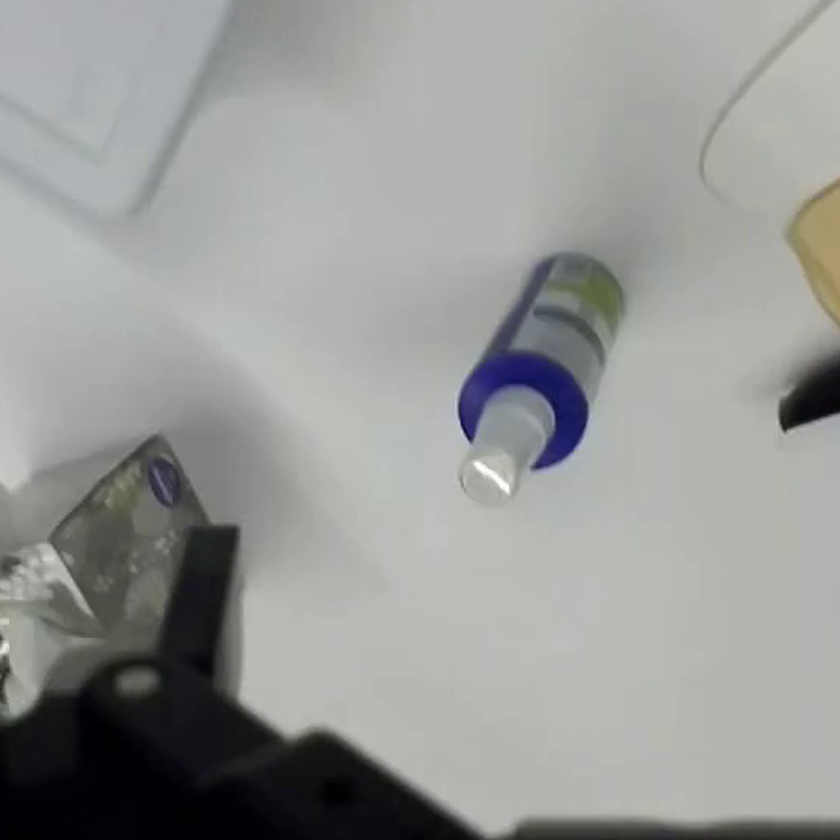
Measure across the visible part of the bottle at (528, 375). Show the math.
Physical size ≈ 4.7 cm
Opposite edges: (486, 350), (590, 412)
Size in the image = √((590 − 486)² + (412 − 350)²) = 121 px
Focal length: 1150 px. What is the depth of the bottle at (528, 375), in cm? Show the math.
Depth = focal length × physical size ÷ size in the image = 1150 × 4.7 ÷ 121 = 44.7 cm
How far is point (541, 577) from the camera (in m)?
0.644
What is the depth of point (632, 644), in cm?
64.3
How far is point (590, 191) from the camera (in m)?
0.544
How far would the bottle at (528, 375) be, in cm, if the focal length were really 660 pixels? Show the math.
Depth = focal length × physical size ÷ size in the image = 660 × 4.7 ÷ 121 = 25.6 cm
